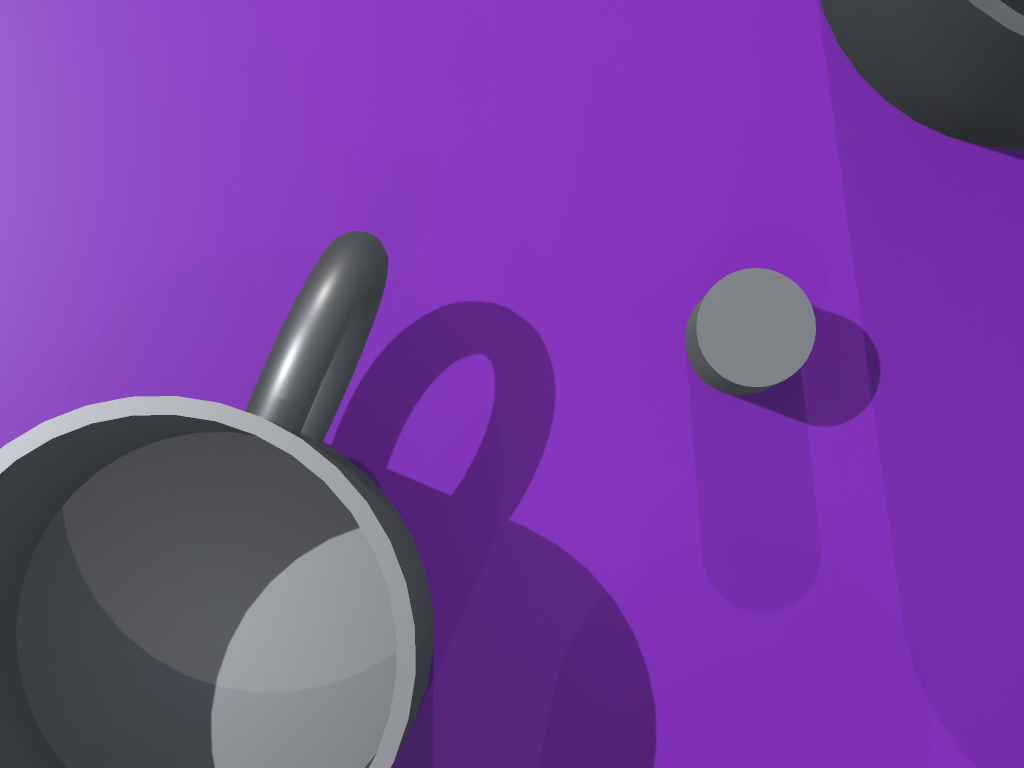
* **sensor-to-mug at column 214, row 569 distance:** 440 mm
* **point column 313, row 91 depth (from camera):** 450 mm
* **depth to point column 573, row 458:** 445 mm
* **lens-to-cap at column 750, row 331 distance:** 418 mm
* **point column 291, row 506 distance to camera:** 441 mm
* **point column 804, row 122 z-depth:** 449 mm
